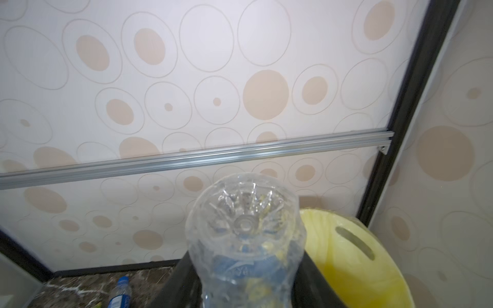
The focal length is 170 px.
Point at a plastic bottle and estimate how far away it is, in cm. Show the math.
Location: (120, 294)
Endpoints: (111, 291), (131, 294)
Span in the image = √((131 − 111)² + (294 − 291)²) = 20 px
Actual span ≈ 6.4 cm
Depth = focal length × actual span ÷ span in the image = 170 × 6.4 ÷ 20 = 54.4 cm
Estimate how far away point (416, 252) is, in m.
0.424
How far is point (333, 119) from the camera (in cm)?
42.8
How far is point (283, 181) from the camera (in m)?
0.525
